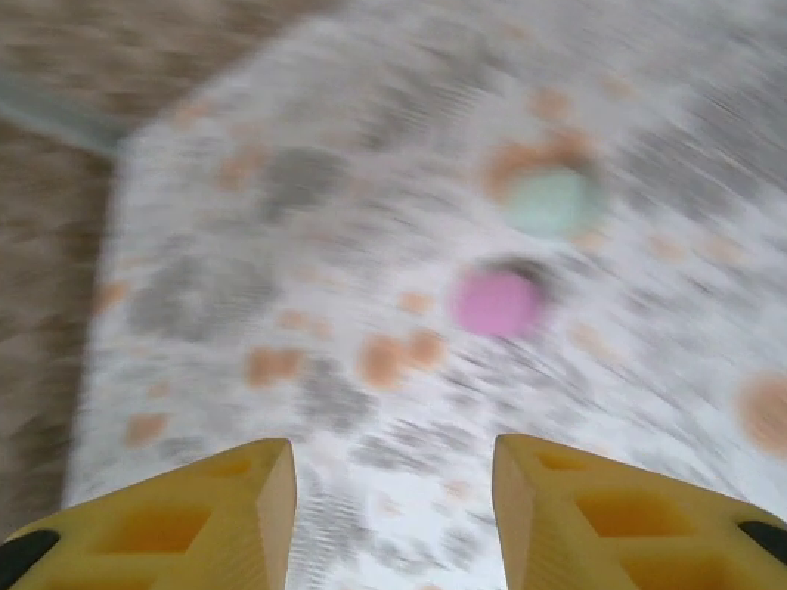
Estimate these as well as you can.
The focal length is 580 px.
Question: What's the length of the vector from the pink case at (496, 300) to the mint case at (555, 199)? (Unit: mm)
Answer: 73 mm

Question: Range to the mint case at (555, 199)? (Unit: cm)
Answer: Roughly 36.2 cm.

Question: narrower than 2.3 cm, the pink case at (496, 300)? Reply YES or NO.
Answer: NO

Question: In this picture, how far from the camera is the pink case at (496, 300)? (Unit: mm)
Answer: 367 mm or so.

